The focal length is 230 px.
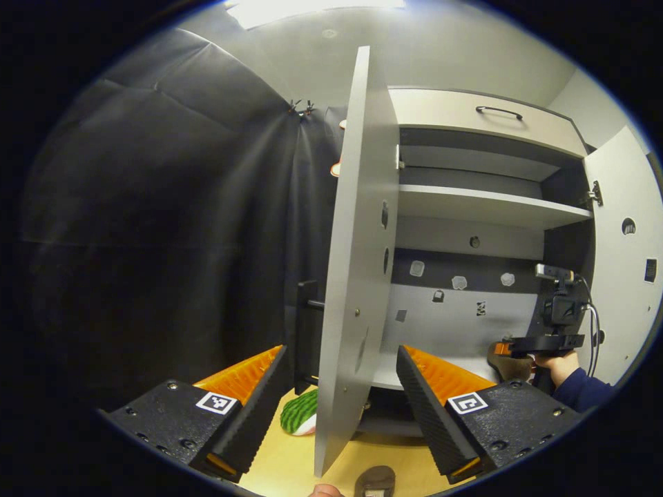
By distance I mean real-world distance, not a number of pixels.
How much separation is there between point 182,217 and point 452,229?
0.745 meters

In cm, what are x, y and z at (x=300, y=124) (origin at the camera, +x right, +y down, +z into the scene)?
(-15.3, -66.0, 88.0)

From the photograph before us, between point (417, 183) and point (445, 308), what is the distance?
1.475ft

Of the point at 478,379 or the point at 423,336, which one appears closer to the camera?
the point at 478,379

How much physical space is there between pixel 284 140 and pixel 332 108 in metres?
0.307

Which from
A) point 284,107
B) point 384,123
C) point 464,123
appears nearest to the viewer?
point 384,123

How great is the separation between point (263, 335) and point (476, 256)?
79.0cm

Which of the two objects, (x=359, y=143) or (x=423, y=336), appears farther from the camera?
(x=423, y=336)

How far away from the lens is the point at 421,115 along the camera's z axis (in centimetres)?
37.7

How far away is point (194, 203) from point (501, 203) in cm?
72.8

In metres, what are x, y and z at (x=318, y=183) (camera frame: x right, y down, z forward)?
(-0.051, -0.282, 0.816)

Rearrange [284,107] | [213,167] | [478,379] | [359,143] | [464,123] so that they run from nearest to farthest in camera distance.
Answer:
[478,379], [359,143], [464,123], [213,167], [284,107]

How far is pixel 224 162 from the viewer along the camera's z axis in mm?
560

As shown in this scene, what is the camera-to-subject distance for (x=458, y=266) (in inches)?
22.45

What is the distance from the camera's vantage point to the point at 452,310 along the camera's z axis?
566mm

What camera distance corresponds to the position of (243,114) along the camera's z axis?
577 mm

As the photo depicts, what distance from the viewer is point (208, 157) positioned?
19.79 inches

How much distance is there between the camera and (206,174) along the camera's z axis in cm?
50.8

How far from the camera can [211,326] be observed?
21.36 inches

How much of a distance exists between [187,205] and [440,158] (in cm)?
69.5

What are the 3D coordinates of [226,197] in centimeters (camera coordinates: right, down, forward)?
(-31.4, -17.5, 59.3)

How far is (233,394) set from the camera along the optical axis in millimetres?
76

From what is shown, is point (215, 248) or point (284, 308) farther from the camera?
point (284, 308)
